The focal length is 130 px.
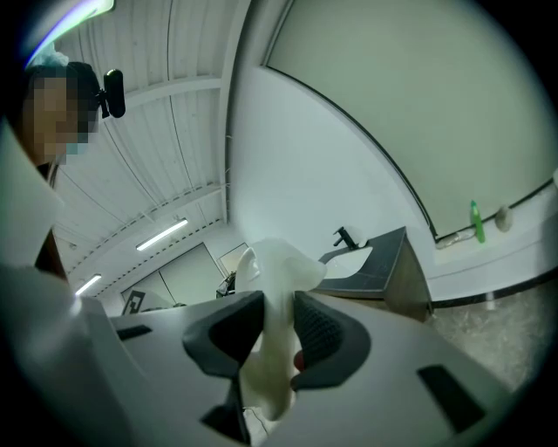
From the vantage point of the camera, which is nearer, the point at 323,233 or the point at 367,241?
the point at 367,241

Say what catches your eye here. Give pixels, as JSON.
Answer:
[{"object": "dish", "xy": [277, 272]}]

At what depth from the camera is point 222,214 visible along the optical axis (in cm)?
365.6

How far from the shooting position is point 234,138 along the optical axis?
1576mm

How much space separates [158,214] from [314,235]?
8.635ft

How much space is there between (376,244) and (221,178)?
2.427m

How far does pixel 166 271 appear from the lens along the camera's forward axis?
3.040 m

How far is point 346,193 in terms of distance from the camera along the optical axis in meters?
0.796

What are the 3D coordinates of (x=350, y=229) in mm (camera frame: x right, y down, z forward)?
(517, 43, 885)

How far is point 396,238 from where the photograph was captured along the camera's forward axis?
0.550 meters

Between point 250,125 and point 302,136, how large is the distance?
726 millimetres

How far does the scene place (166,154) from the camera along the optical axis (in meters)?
1.310

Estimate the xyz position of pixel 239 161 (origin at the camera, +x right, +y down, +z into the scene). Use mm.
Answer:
(-575, -887, 1734)

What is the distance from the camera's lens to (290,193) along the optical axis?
4.035 feet

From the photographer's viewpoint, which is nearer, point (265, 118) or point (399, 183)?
point (399, 183)

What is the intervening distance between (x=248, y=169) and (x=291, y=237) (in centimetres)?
103.2

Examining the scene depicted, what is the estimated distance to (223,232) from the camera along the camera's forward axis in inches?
150.59
